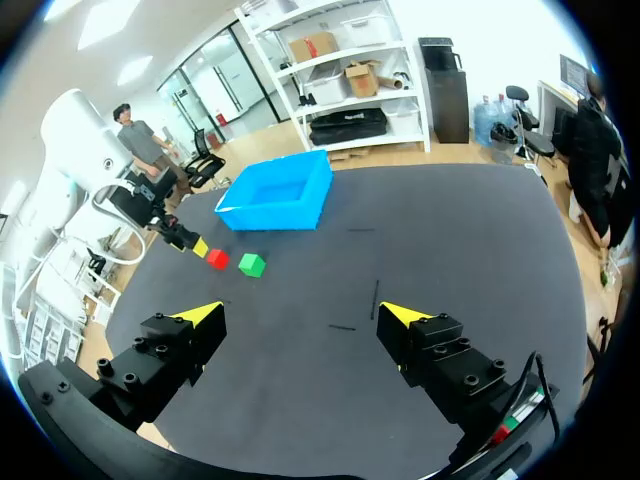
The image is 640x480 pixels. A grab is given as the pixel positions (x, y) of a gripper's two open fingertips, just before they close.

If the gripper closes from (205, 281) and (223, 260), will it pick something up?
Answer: No

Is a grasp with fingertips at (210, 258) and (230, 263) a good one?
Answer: Yes

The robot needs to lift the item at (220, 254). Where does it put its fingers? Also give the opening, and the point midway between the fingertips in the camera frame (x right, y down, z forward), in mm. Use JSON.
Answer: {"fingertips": [[211, 271], [228, 251]], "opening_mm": 58, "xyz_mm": [-187, 60, 419]}

